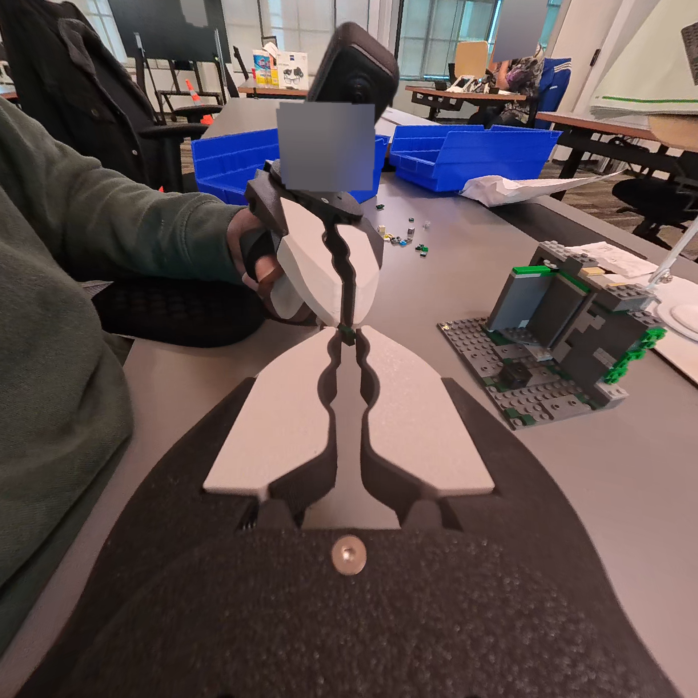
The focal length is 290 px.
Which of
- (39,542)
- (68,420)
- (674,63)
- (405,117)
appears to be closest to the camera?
(39,542)

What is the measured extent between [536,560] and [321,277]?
5.08 inches

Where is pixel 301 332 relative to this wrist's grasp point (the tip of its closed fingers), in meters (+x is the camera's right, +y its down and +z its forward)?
(-0.048, -0.008, 0.149)

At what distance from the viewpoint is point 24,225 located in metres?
0.20

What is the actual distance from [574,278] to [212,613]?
30.2 centimetres

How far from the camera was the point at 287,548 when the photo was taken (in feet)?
0.17

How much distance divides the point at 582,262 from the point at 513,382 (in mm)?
111

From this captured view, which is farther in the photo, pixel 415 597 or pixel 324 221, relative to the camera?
pixel 324 221

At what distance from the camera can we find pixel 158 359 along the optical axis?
25.9 centimetres

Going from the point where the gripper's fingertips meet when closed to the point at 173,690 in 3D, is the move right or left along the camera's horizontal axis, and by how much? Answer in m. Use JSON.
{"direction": "left", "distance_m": 0.022}

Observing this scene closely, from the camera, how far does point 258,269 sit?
0.573ft

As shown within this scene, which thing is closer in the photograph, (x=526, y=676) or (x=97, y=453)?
(x=526, y=676)

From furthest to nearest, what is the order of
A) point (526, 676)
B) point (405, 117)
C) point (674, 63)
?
point (405, 117)
point (674, 63)
point (526, 676)

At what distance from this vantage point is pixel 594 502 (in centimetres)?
18.4

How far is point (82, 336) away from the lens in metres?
0.20

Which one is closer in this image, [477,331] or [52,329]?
[52,329]

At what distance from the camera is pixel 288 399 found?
0.285ft

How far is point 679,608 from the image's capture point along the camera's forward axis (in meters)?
0.15

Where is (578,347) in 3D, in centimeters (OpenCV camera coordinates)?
(19.3, -0.1, 24.5)

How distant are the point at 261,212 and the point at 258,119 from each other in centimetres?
116.5

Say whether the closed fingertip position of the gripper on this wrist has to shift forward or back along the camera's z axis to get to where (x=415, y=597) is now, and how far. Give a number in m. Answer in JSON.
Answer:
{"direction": "back", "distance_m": 0.100}

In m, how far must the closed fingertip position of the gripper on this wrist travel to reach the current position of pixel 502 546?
0.10

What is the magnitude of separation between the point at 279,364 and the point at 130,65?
7.23 metres

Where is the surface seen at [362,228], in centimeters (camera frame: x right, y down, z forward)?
(1.0, -8.6, 20.9)

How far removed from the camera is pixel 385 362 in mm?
103

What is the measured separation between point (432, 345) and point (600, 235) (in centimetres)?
46.4

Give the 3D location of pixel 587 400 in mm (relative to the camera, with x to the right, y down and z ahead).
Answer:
(193, 42, 237)
